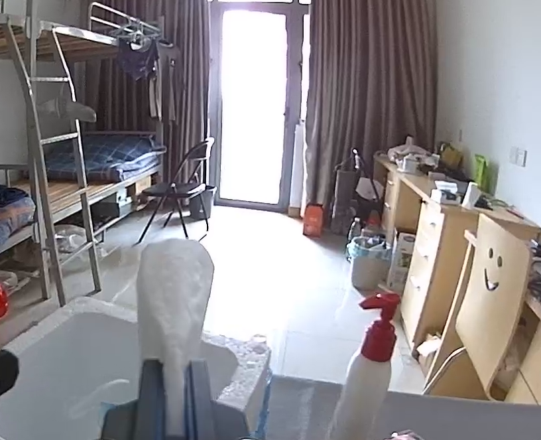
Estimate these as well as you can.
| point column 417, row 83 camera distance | 338.3 centimeters |
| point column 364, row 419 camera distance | 30.3 centimeters |
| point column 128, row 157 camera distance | 310.9 centimeters |
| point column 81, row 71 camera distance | 355.5 centimeters |
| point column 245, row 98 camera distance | 372.2 centimeters |
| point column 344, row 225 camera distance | 337.0 centimeters |
